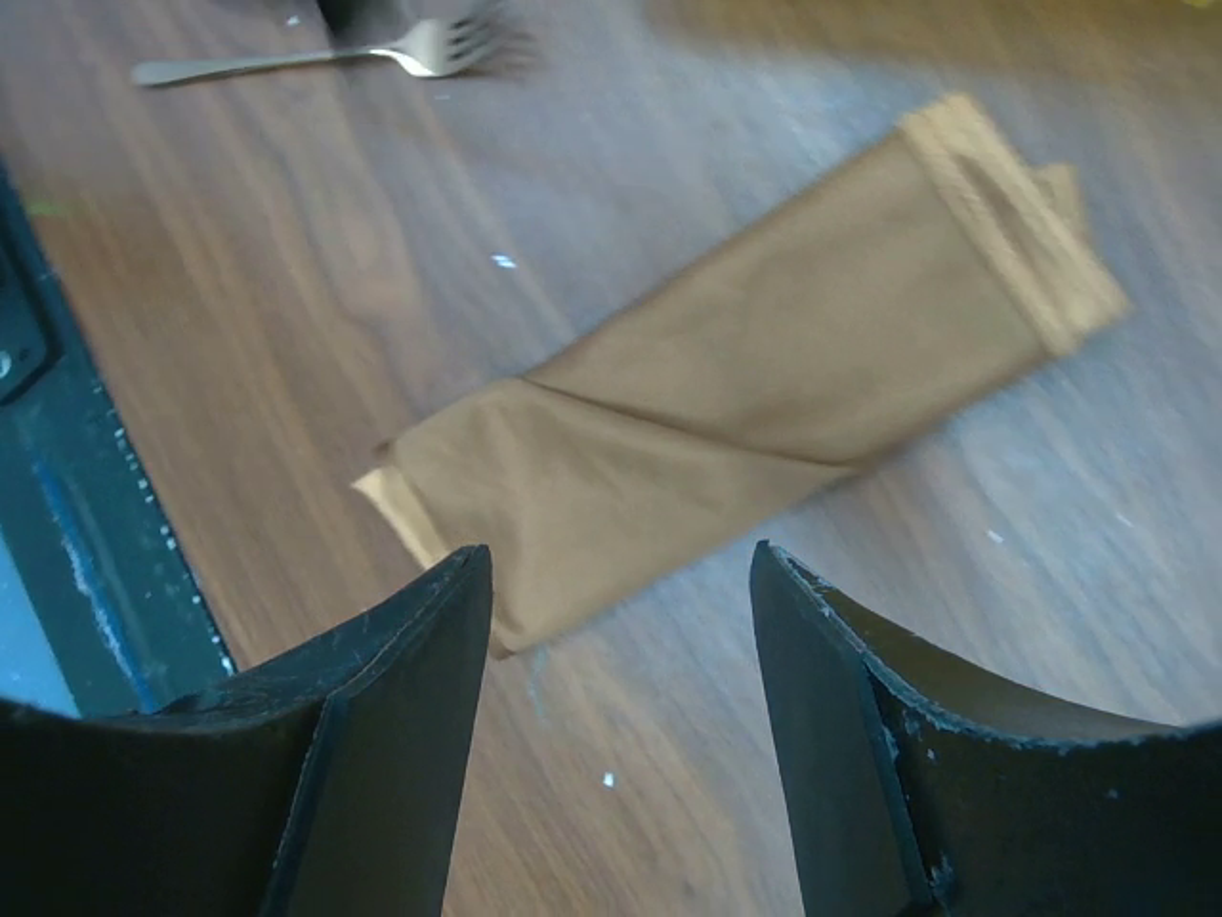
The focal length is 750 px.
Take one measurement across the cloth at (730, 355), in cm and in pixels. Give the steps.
Actual size: about 8.7 cm
Opposite edges: (679, 275), (815, 490)
Size in the image = sqrt((815 - 679)^2 + (490 - 275)^2) = 254 px
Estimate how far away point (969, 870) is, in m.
0.061
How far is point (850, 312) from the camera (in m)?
0.239
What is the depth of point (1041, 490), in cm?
24.2
